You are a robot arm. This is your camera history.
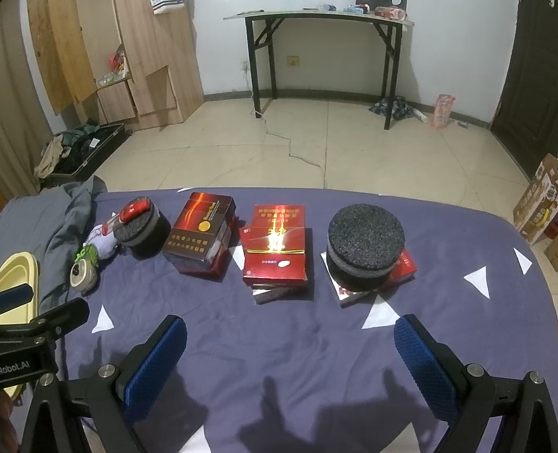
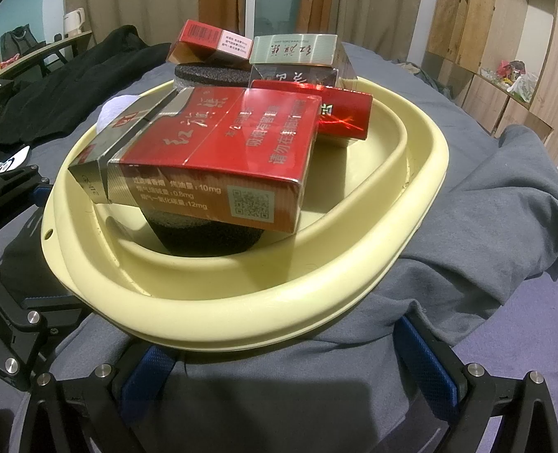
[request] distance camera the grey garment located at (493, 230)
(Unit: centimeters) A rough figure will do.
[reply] About 11 centimetres
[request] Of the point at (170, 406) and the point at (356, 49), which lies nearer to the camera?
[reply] The point at (170, 406)
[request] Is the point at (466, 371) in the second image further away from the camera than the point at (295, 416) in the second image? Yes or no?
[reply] No
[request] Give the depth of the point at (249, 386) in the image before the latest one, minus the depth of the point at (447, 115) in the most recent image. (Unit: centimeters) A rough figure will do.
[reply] -4 centimetres
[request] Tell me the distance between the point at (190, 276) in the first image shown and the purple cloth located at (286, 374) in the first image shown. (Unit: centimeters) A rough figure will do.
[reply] About 16 centimetres
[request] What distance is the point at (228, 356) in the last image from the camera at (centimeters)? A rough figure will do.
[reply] About 10 centimetres
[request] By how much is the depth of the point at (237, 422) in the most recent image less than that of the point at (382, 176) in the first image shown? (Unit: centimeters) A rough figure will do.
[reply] 115 centimetres
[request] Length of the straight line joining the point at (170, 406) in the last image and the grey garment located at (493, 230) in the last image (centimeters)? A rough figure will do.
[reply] About 19 centimetres
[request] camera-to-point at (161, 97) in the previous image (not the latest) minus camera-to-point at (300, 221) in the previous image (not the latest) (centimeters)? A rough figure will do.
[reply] About 127 centimetres
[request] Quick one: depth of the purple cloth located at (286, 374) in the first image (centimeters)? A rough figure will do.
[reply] About 21 centimetres
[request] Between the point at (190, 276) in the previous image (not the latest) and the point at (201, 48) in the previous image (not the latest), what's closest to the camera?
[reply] The point at (190, 276) in the previous image (not the latest)
